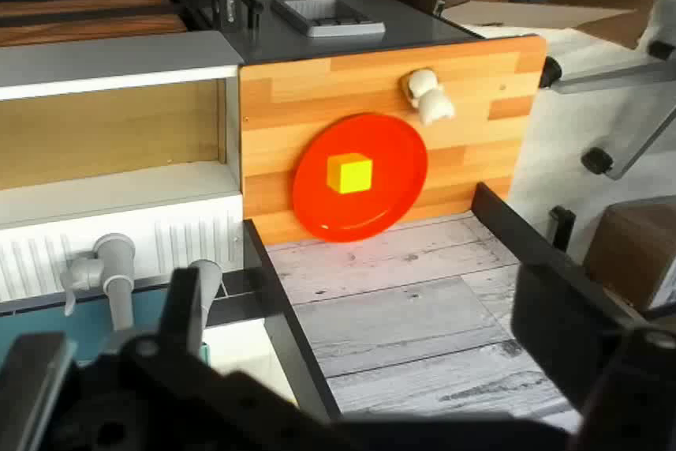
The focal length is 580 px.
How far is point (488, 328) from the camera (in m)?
0.679
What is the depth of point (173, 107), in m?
0.745
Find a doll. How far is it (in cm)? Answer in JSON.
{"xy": [431, 99], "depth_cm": 71.6}
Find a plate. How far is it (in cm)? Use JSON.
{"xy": [364, 218], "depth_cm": 80.0}
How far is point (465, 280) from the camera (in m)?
0.748
